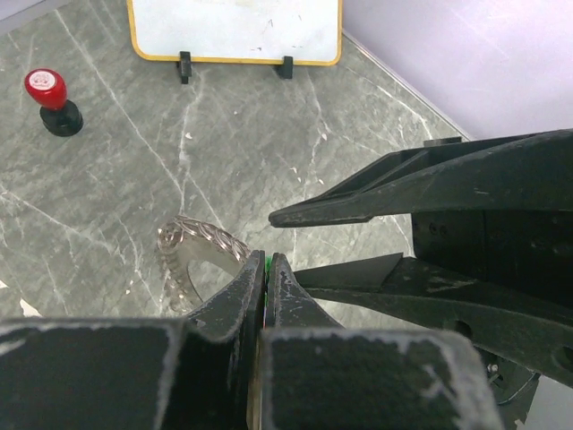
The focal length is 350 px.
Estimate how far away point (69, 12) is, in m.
0.471
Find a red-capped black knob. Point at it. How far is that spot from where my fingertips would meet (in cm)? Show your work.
Where the fingertips would meet: at (288, 261), depth ≈ 14.9 cm
Red-capped black knob: at (45, 84), depth ≈ 35.1 cm
Ahead = object depth − fingertip depth = 35.1 − 14.9 = 20.2 cm
Right of the fingertips ≈ -24.5 cm
Down from the fingertips ≈ -15.3 cm
Total distance = √(ahead² + right² + down²) = √(20.2² + (-24.5)² + (-15.3)²) = 35.2 cm
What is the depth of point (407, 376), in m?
0.031
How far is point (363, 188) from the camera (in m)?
0.155
